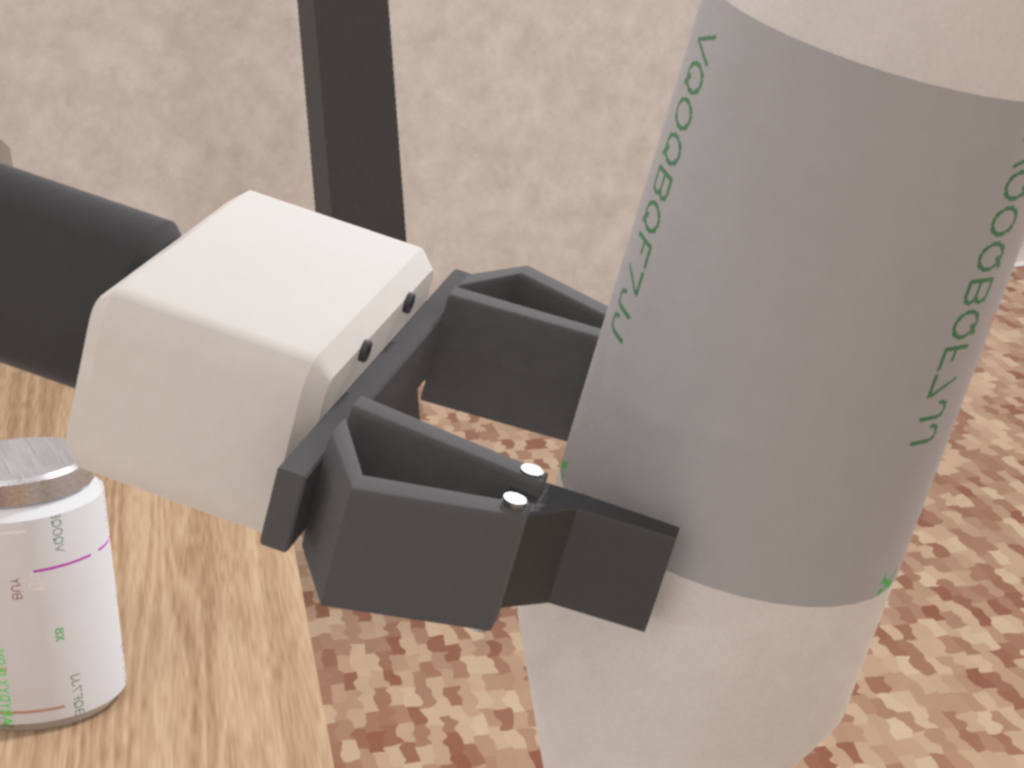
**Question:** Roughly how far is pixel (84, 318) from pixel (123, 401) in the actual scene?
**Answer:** 3.2 cm.

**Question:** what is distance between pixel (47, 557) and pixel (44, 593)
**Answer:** 1.9 cm.

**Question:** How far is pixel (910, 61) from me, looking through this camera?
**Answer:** 39.9 cm.

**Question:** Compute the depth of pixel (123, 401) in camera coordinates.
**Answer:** 45.1 cm.

